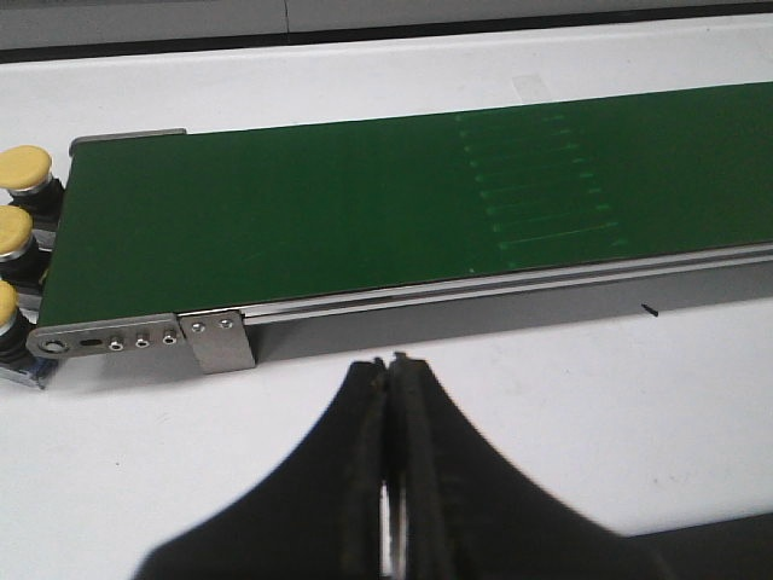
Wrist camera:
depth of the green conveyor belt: 377 millimeters.
